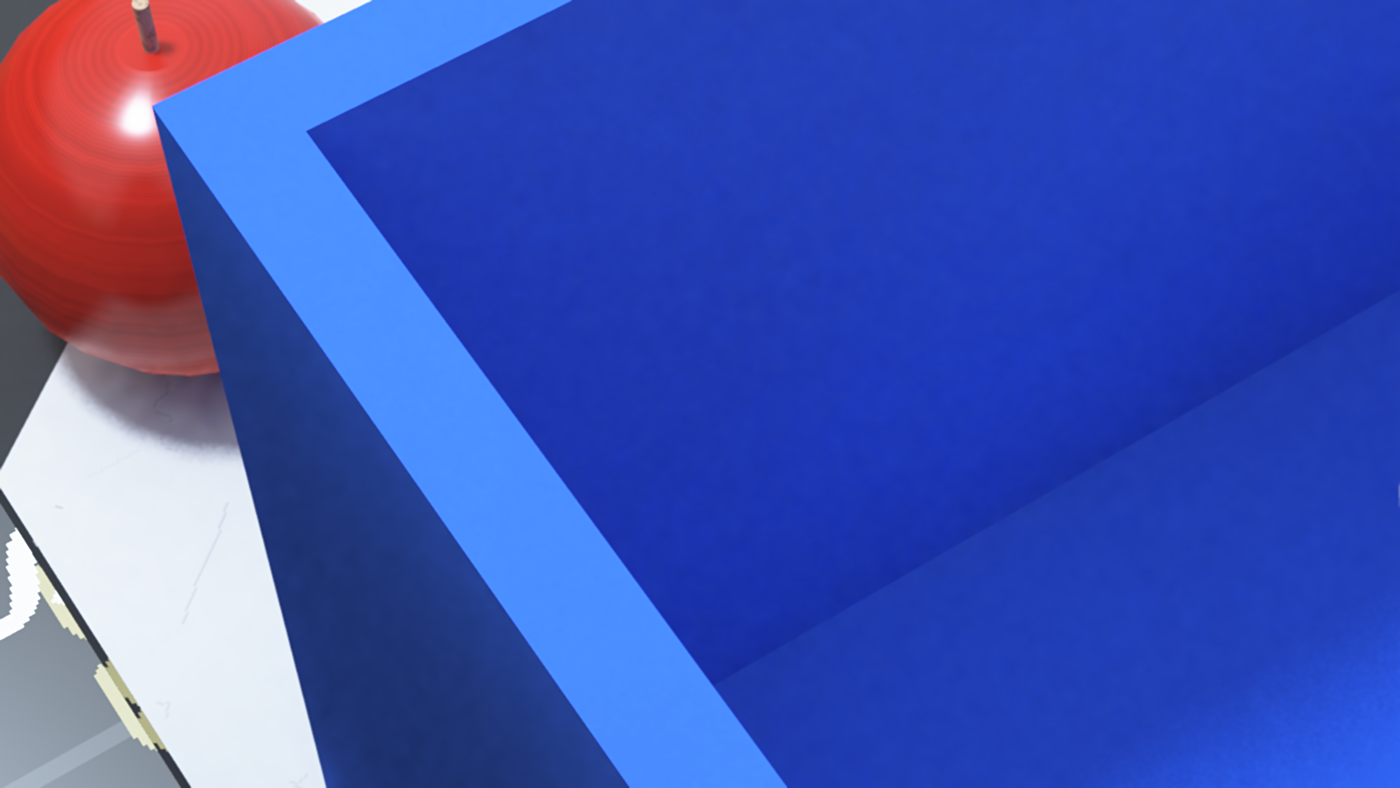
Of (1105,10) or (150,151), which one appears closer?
(1105,10)

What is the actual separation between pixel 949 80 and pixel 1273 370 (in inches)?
5.47

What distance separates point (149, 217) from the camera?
45.8 cm

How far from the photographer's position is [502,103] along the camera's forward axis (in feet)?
1.082

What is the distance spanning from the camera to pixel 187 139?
314 mm

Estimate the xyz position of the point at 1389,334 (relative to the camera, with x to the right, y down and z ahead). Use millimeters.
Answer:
(112, -10, 501)

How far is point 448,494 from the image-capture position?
29.0 cm

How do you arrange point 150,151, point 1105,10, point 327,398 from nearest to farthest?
point 327,398
point 1105,10
point 150,151

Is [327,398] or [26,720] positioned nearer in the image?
[26,720]

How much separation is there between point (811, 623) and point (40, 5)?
0.189 meters

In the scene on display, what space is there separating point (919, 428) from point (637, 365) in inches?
2.77

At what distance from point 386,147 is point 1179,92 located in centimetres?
13.3

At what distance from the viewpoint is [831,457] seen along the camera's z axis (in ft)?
1.424

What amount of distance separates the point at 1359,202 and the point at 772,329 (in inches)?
4.72

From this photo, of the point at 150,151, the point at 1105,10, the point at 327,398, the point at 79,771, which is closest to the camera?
the point at 79,771

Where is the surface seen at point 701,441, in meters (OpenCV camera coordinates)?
(0.000, 0.006, 0.409)

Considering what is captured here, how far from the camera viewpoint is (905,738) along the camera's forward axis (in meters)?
0.461

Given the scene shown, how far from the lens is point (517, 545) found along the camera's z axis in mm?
286

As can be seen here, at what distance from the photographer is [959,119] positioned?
0.386m

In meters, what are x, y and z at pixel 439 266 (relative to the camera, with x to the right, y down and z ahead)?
(-0.029, -0.014, 0.345)

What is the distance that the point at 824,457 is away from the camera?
43.3cm

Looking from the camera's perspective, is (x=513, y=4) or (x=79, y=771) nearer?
(x=79, y=771)

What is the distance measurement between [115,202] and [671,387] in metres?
0.108
